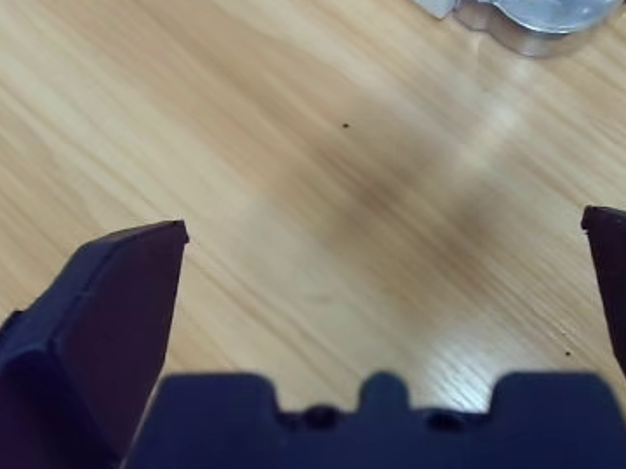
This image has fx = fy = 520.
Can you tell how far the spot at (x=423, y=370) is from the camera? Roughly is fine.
Roughly 10 inches.
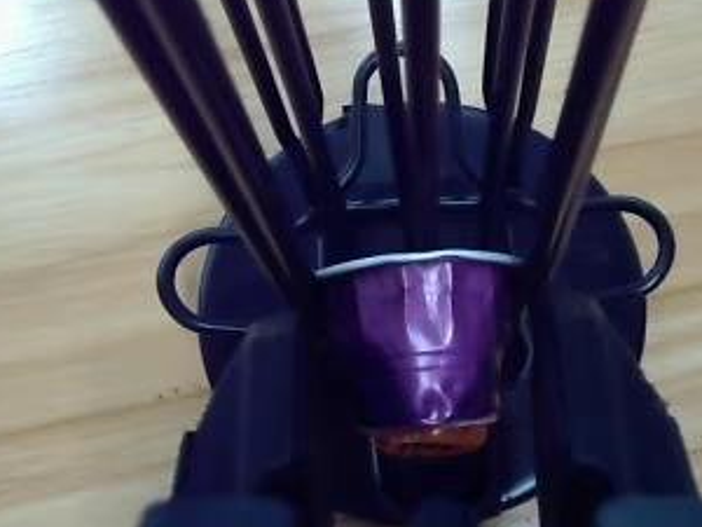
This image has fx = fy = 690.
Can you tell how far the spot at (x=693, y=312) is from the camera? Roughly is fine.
Roughly 7 inches.
